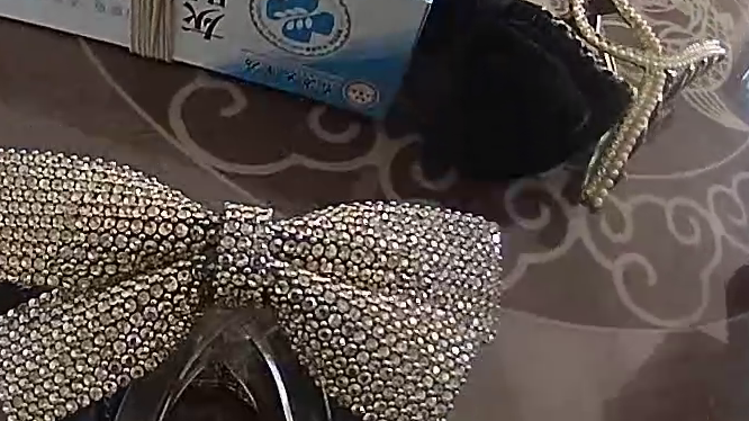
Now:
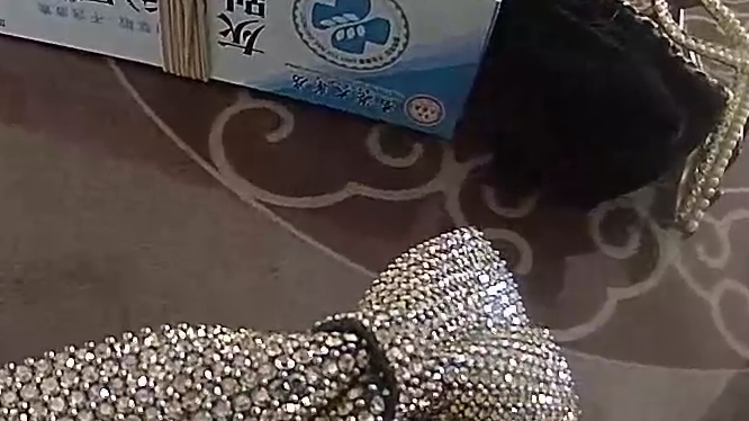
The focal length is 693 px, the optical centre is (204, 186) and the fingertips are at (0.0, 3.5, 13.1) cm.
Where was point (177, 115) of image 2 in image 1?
[141, 90]
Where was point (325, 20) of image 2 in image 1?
[278, 12]
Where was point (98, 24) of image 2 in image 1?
[74, 6]
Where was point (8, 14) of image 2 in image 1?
out of view
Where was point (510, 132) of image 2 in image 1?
[434, 115]
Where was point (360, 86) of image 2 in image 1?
[305, 70]
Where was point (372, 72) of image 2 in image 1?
[317, 59]
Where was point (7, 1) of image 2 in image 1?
out of view
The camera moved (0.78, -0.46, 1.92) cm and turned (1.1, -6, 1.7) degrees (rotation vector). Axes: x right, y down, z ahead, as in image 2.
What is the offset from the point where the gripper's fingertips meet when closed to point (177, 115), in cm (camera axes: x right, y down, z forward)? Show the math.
Same point in image 1: (141, 90)
Lens distortion: small
Without the rotation = (141, 90) rotated by (-1.1, 6, -1.7) degrees = (211, 105)
Shift in x = 211 − 177 = 34 px
Pixels from centre = 211 − 204 = 7 px
Depth = (focal length × move right − pixels from centre × move ahead) / shift = (693 × 0.78 − 7 × 1.92) / 34 = (540.54 − 13.44) / 34 = 527.1 / 34 = 15.5 cm
Right of the camera = (x − centre x) × depth / focal length = (177 − 204) × 15.5 / 693 = -0.6 cm
Down from the camera = (y − centre y) × depth / focal length = (115 − 186) × 15.5 / 693 = -1.6 cm
From the fingertips = (right, down, depth) − fingertips = (-0.6, -1.6, 15.5) − (0.0, 3.5, 13.1) = (-0.6, -5.1, 2.4) cm
Between the fingers? no
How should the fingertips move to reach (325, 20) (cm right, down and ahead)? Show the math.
Same point in image 1: (278, 12)
Lens distortion: too large to triangulate
Estimated depth ≈ 13.8 cm
Right of the camera = (x − centre x) × depth / focal length = (325 − 204) × 13.8 / 693 = 2.4 cm
Down from the camera = (y − centre y) × depth / focal length = (20 − 186) × 13.8 / 693 = -3.3 cm
From the fingertips = (right, down, depth) − fingertips = (2.4, -3.3, 13.8) − (0.0, 3.5, 13.1) = (2.4, -6.8, 0.7) cm
Between the fingers? no
